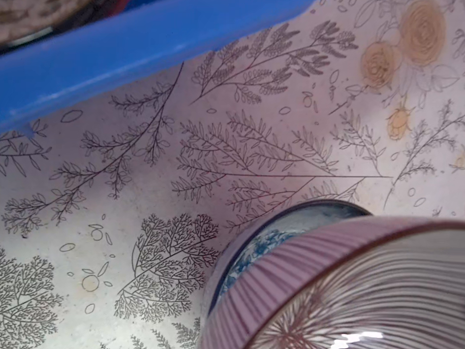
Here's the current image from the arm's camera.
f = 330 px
depth from camera for the spot at pixel (138, 91)
Roughly 178 mm.

is the spot at pixel (183, 49) behind the spot at pixel (220, 194) depth-wise
no

Given the spot at pixel (153, 214) and the spot at pixel (23, 162), return the one farther from the camera.
It's the spot at pixel (153, 214).

Let me know the depth of the spot at pixel (88, 290).
I'd estimate 168 mm.

Does the spot at pixel (161, 124) lie beyond 400 mm of the camera?
no

